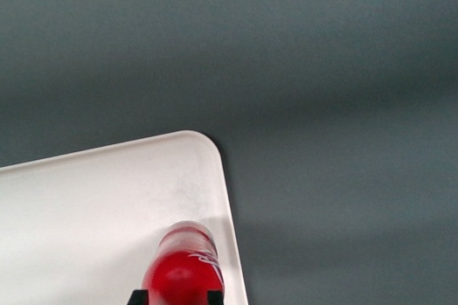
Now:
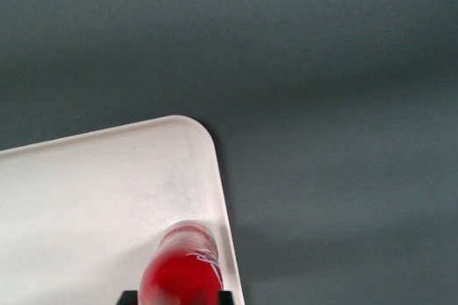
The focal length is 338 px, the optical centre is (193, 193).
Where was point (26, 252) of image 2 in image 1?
[53, 250]
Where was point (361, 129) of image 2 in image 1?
[351, 143]
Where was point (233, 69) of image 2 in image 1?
[237, 90]
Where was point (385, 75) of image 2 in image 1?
[372, 95]
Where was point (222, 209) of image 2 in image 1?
[227, 212]
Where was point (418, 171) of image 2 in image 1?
[403, 180]
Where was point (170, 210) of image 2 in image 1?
[181, 213]
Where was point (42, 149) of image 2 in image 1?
[69, 160]
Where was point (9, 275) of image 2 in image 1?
[38, 271]
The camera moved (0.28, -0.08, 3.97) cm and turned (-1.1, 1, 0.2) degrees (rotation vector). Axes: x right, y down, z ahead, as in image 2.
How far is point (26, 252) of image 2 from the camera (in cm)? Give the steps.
Same point in image 1: (53, 250)
Lens distortion: small
Corrected for the turn = (53, 250) rotated by (1.1, -1, -0.2) degrees = (47, 244)
Parallax in x = 47 - 26 = 21 px
Pixels from centre = 47 - 193 = -146 px
Depth = (focal length * move right - pixels from centre * move ahead) / parallax = (338 * 0.28 - (-146) * 3.97) / 21 = (94.64 - (-579.62)) / 21 = 674.26 / 21 = 32.1 cm
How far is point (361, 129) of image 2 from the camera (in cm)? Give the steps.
Same point in image 1: (351, 143)
Lens distortion: small
Corrected for the turn = (351, 143) rotated by (1.1, -1, -0.2) degrees = (344, 136)
Parallax in x = 344 - 361 = -17 px
Pixels from centre = 344 - 193 = 151 px
Depth = (focal length * move right - pixels from centre * move ahead) / parallax = (338 * 0.28 - 151 * 3.97) / (-17) = (94.64 - 599.47) / (-17) = -504.83 / (-17) = 29.7 cm
